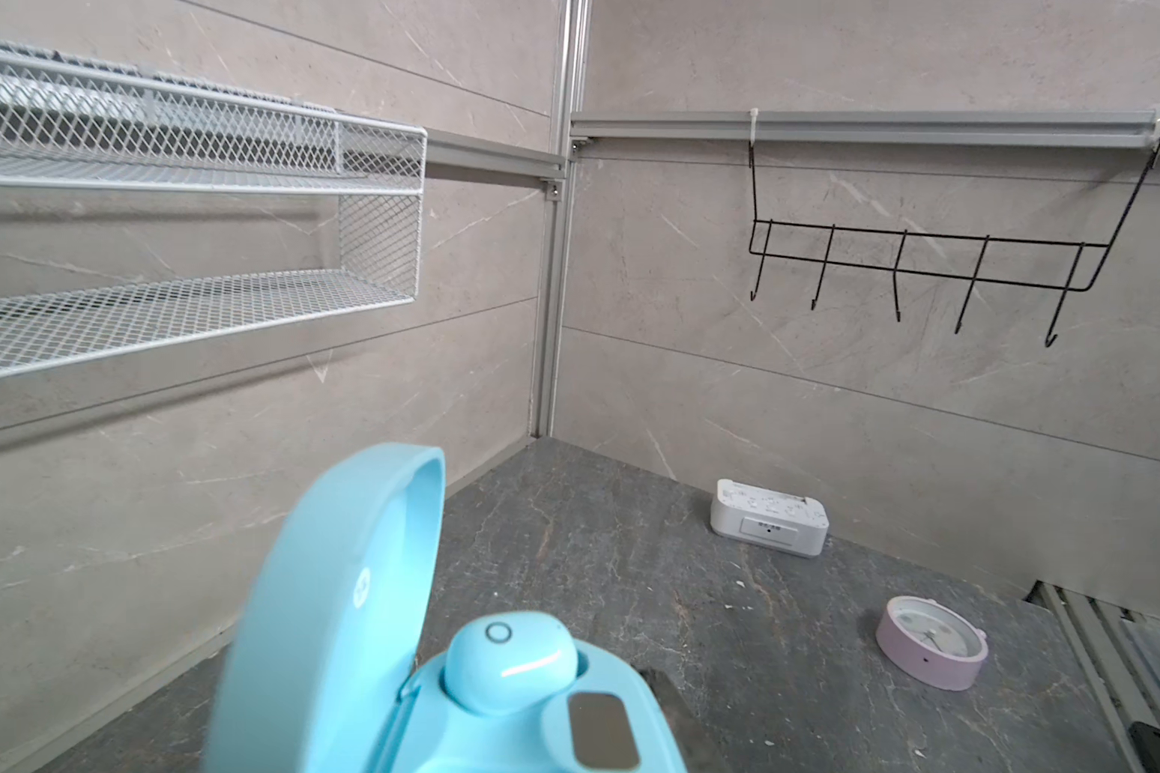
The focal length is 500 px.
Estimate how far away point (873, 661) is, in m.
0.51
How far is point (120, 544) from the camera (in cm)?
40.1
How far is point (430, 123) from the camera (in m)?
0.57
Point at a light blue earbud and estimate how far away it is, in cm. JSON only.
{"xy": [511, 663], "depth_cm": 8.2}
